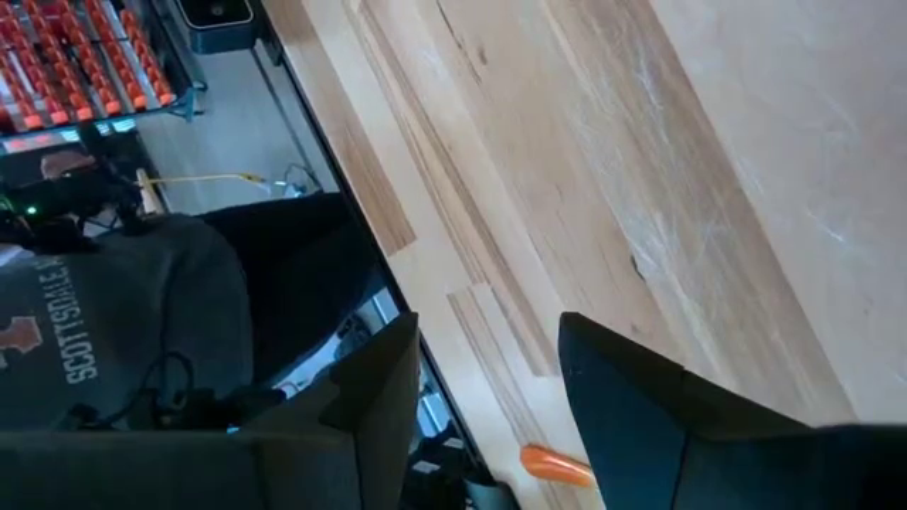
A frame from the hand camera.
the orange handle separation from fingertips (centimeters):
18
